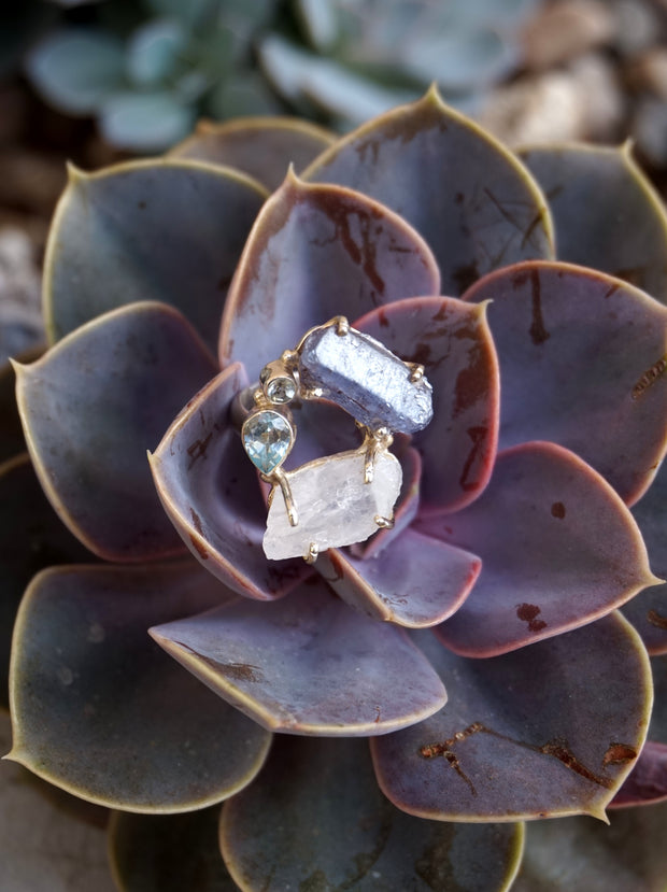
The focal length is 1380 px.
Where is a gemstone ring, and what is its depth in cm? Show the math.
Location: (342, 476)
Edge pixels: (303, 557), (355, 329)
Apparent size = √((355 - 303)² + (557 - 329)²) = 234 px
Physical size ≈ 2.8 cm
Depth = focal length · physical size / apparent size = 1380 · 2.8 / 234 = 16.5 cm
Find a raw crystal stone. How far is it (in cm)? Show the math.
Location: (331, 504)
Edge pixels: (264, 541), (399, 466)
Apparent size = √((399 - 264)² + (541 - 466)²) = 154 px
Physical size ≈ 1.9 cm
Depth = focal length · physical size / apparent size = 1380 · 1.9 / 154 = 17.0 cm
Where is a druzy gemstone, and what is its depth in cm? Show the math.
Location: (365, 380)
Edge pixels: (302, 343), (430, 419)
Apparent size = √((430 - 302)² + (419 - 343)²) = 149 px
Physical size ≈ 1.8 cm
Depth = focal length · physical size / apparent size = 1380 · 1.8 / 149 = 16.7 cm
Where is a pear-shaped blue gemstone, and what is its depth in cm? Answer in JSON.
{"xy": [267, 439], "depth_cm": 16.5}
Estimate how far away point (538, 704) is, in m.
0.169
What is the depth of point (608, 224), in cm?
19.7
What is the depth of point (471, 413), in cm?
17.4
